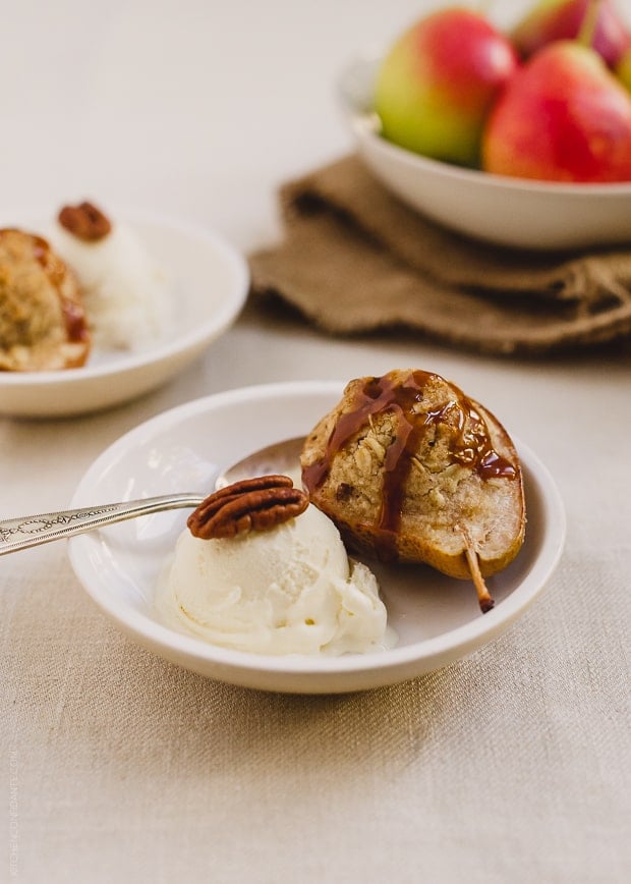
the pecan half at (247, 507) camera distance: 0.414m
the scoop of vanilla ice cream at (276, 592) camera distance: 0.413m
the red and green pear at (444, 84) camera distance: 0.626m
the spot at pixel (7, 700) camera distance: 0.419m
